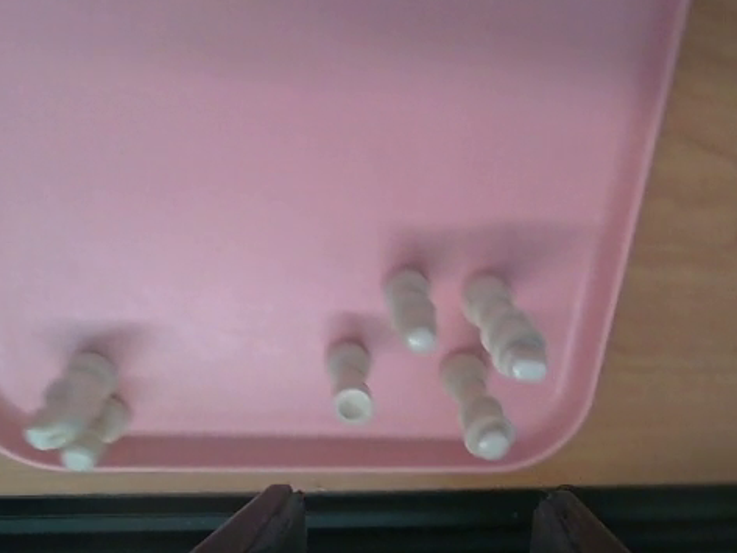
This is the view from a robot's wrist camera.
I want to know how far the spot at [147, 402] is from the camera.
Approximately 22.3 cm.

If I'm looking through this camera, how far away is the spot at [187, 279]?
I'd say 20.8 cm.

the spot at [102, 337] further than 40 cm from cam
no

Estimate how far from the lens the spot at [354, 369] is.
Its depth is about 21.1 cm.

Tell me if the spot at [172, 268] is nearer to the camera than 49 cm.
yes

